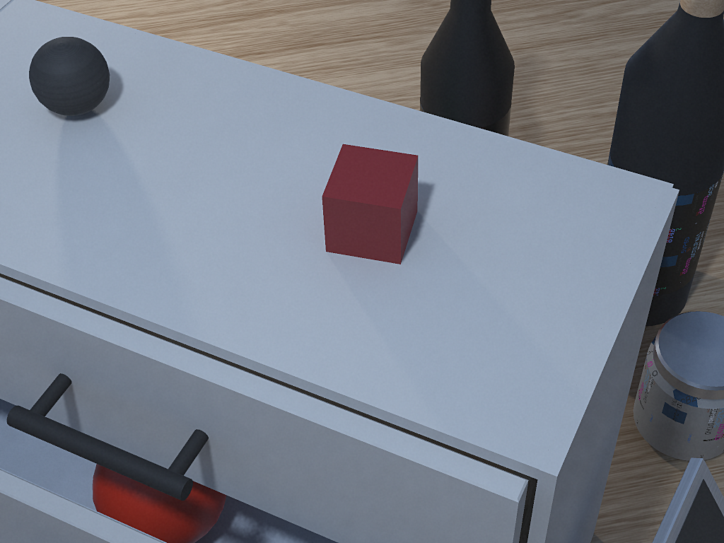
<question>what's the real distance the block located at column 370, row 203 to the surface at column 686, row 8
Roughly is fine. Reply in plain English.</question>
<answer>Between the block located at column 370, row 203 and the surface at column 686, row 8, the distance is 0.36 metres.</answer>
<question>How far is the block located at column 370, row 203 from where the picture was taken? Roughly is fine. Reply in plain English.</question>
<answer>The block located at column 370, row 203 sits 0.53 metres from the camera.</answer>
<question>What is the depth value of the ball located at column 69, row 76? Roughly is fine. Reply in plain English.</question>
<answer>The distance between the lens and the ball located at column 69, row 76 is 0.60 metres.</answer>
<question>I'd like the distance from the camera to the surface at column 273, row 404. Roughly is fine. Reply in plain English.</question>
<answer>The surface at column 273, row 404 has a depth from the camera of 0.51 metres.</answer>
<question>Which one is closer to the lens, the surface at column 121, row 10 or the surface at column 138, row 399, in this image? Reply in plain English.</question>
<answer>The surface at column 121, row 10 and the surface at column 138, row 399 differ in depth, and the closer of them is the surface at column 138, row 399.</answer>
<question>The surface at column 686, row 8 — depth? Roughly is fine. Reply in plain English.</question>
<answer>The depth at the surface at column 686, row 8 is 0.78 metres.</answer>
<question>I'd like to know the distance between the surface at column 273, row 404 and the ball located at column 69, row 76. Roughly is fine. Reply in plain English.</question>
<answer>The real-world distance between the surface at column 273, row 404 and the ball located at column 69, row 76 is approximately 0.22 metres.</answer>
